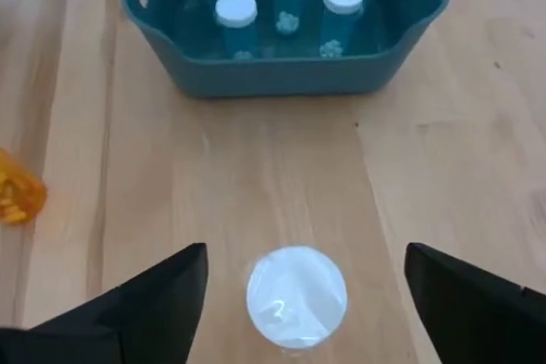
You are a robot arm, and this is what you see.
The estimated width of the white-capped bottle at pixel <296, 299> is four centimetres.
